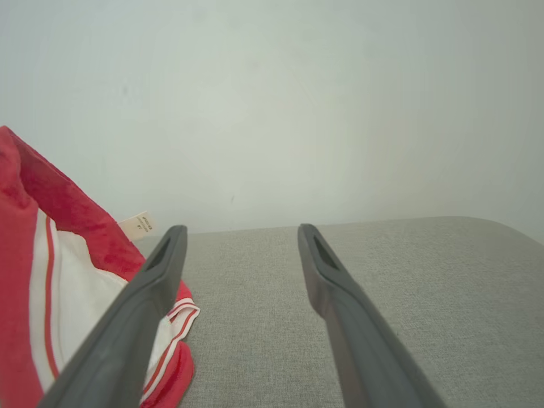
1. Which is nearest the camera out of the garment at column 31, row 272 and the point at column 114, row 313? Use a full sentence.
Between the garment at column 31, row 272 and the point at column 114, row 313, the lens is nearest to the point at column 114, row 313.
2. I'm trying to tell which is farther from the camera, the point at column 377, row 334 or the point at column 349, row 103. Use a full sentence.
When the point at column 377, row 334 and the point at column 349, row 103 are compared by camera distance, the farther is the point at column 349, row 103.
3. Give me the depth of the point at column 170, row 191. Round it. Use a full sentence.
Seen from the camera, the point at column 170, row 191 lies at a depth of 23 inches.
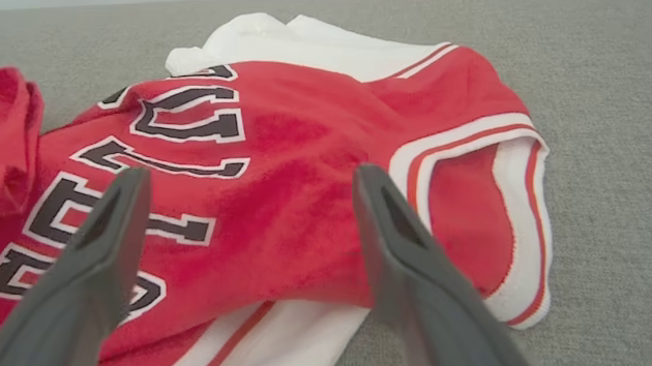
4. Which is nearest the camera out of the point at column 188, row 304 and the point at column 22, row 41? Use a full sentence.
Between the point at column 188, row 304 and the point at column 22, row 41, the lens is nearest to the point at column 188, row 304.
5. I'm trying to tell which is farther from the camera, the point at column 511, row 278 or the point at column 110, row 269. Use a full sentence.
When the point at column 511, row 278 and the point at column 110, row 269 are compared by camera distance, the farther is the point at column 511, row 278.
6. Give me the depth of the point at column 230, row 185. Round it. Use a full sentence.
Seen from the camera, the point at column 230, row 185 lies at a depth of 7 inches.
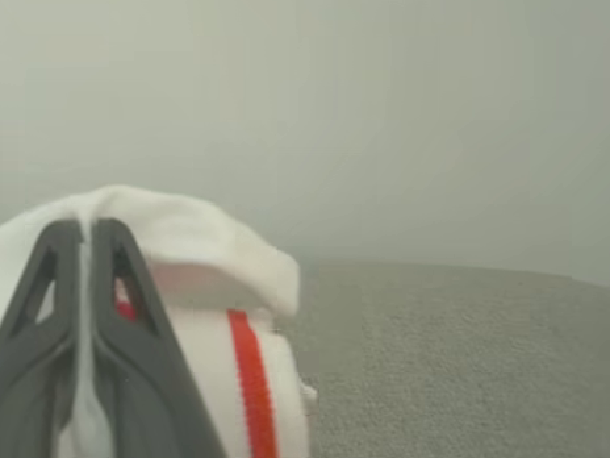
7. Which is nearest the camera out of the point at column 518, row 428 and the point at column 485, row 274? Use a full sentence.
Between the point at column 518, row 428 and the point at column 485, row 274, the lens is nearest to the point at column 518, row 428.
8. I'm trying to tell which is farther from the camera, the point at column 393, row 57 or the point at column 484, row 381. Use a full sentence.
When the point at column 393, row 57 and the point at column 484, row 381 are compared by camera distance, the farther is the point at column 393, row 57.
9. Give me the depth of the point at column 345, row 227. Round it. Use a full sentence.
Seen from the camera, the point at column 345, row 227 lies at a depth of 23 inches.
